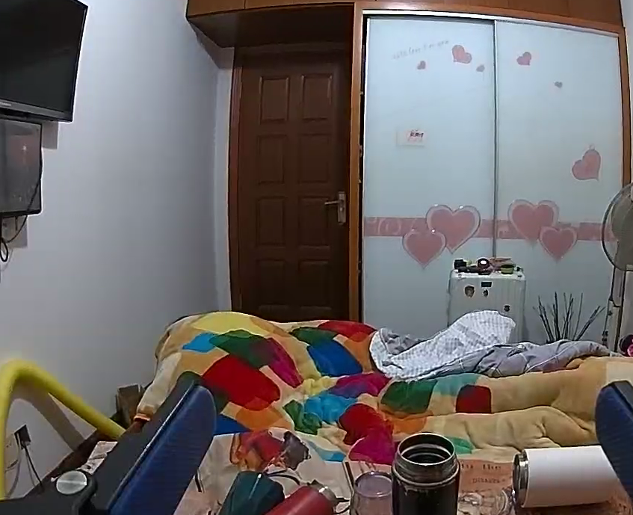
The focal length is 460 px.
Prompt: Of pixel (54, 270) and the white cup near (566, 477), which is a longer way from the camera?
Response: Pixel (54, 270)

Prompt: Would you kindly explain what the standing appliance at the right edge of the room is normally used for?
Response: A fan is normally used to move air and keep people cool.

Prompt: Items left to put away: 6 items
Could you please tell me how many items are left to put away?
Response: 6 items

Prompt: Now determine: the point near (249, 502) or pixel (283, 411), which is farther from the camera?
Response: Pixel (283, 411)

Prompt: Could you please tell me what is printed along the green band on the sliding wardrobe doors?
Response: The band is pink, with hearts.

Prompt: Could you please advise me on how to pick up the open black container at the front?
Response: Keep it upright and grip its sides.

